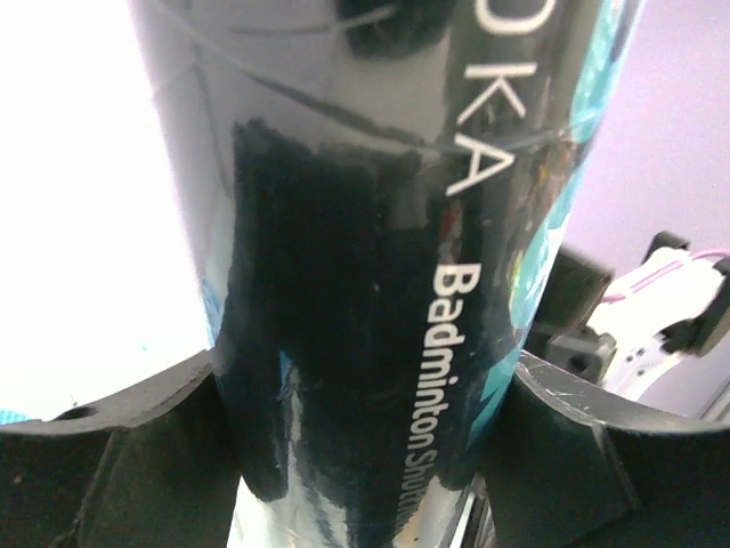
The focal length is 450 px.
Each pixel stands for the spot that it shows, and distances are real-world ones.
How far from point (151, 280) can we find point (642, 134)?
0.93 metres

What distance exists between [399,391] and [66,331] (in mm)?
857

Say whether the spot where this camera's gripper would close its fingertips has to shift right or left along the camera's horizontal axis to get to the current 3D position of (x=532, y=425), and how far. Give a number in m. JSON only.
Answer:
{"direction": "right", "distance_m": 0.036}

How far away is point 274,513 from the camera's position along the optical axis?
0.347ft

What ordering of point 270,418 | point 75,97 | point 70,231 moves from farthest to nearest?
point 70,231, point 75,97, point 270,418

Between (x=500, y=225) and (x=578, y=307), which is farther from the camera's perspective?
(x=578, y=307)

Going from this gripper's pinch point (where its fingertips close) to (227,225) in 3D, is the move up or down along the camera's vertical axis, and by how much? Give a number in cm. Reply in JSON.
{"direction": "up", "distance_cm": 2.5}

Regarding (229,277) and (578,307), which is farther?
(578,307)

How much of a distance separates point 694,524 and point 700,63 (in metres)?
0.82

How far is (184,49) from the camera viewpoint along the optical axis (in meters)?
0.05

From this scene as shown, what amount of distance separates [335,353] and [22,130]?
71.2 cm

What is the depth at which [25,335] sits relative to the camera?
686 mm

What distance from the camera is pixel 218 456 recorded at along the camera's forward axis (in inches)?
4.22

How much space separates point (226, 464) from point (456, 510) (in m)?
0.06

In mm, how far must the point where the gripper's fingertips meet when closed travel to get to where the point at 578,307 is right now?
173

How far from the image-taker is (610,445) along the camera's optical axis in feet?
0.21

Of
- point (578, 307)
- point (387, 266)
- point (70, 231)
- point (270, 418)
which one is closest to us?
point (387, 266)

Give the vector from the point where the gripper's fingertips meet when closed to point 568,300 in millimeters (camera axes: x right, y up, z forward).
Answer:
(122, 4, 117)

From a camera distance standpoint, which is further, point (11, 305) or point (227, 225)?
point (11, 305)

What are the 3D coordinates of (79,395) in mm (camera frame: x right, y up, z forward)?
(-443, -180, 674)

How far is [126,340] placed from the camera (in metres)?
0.80

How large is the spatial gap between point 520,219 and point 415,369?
29 millimetres

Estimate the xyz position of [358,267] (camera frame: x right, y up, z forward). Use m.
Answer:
(-0.001, 0.001, 0.063)

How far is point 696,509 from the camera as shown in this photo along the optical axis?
5.2cm

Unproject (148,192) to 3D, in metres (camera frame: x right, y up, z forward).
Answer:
(-0.403, 0.156, 0.810)

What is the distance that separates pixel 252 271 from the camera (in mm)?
68

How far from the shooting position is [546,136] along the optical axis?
2.26 inches
